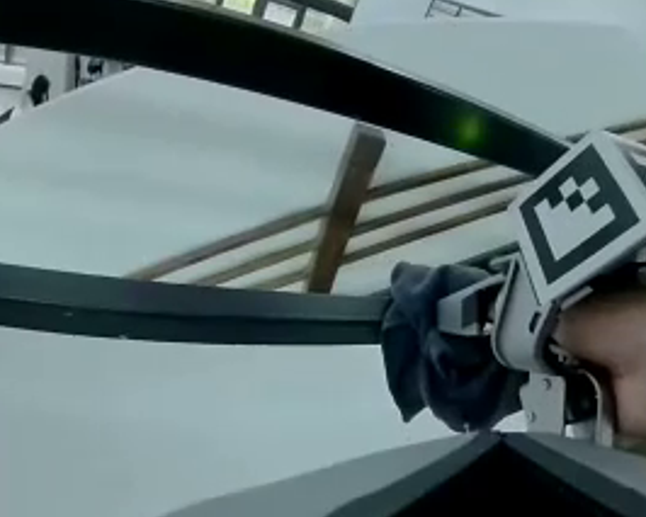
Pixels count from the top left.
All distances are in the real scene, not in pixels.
How long would a straight line from the point at (428,226) to the point at (401,64) be? 92 centimeters
Which object has the greater depth, the point at (324,132) or the point at (316,3)? the point at (316,3)
Which object lies further away from the lens, the point at (414,382) or the point at (428,226)? the point at (428,226)
Please give distance of the point at (324,132) from the point at (297,132). 12 centimeters
Guess how far the point at (297,132) is from the lens. 172 centimeters
